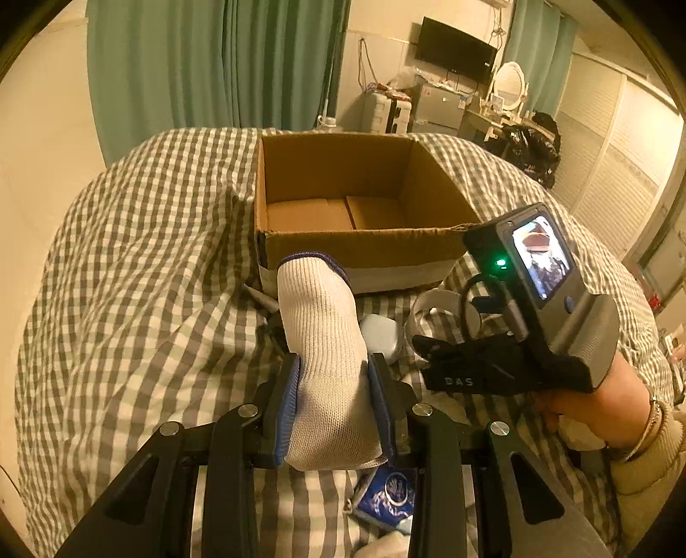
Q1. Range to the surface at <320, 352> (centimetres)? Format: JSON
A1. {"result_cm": 11.4}

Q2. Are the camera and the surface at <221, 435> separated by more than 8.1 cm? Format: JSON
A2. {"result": false}

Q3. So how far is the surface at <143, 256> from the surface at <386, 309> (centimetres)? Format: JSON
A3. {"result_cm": 29.0}

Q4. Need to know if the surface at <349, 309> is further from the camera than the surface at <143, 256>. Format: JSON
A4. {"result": false}

